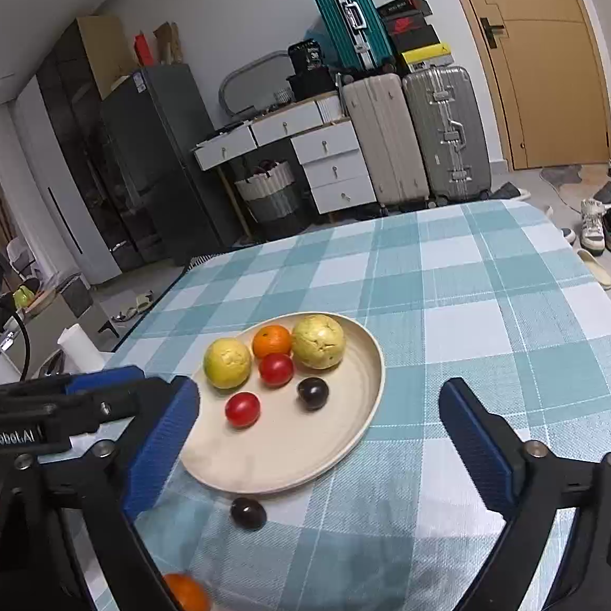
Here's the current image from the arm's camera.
To place the tomato near column 276, row 367 at the black refrigerator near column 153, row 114, which direction across the image would it travel, left or right?

left

Is the cream plate near column 291, row 446 supposed to come closer to the camera or go farther from the camera to get to the black refrigerator?

farther

Determine whether the cream plate near column 291, row 446 is down or up from the black refrigerator in the image.

down

in this photo, which way does the black refrigerator have to slide to end up at the cream plate near column 291, row 446: right or left?

right

Given a 0.6 inches finger opening, is the tomato near column 276, row 367 narrow enough?

no

To land on the tomato near column 276, row 367, should the black refrigerator move up or down on screen?

down

Depth from the camera, the tomato near column 276, row 367 as reference: is the black refrigerator closer or farther?

farther

